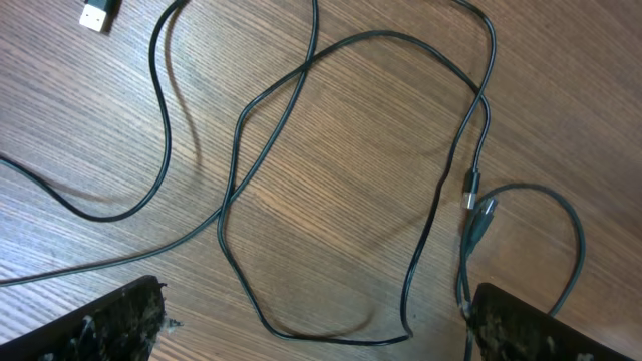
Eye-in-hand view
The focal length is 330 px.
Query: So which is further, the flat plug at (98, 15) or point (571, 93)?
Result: point (571, 93)
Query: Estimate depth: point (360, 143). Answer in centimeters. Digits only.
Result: 24.8
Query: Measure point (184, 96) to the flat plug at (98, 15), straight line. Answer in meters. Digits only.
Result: 0.069
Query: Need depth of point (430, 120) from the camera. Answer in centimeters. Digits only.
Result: 25.5
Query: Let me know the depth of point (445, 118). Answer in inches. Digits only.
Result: 10.1
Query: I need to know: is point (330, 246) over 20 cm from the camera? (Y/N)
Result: Y
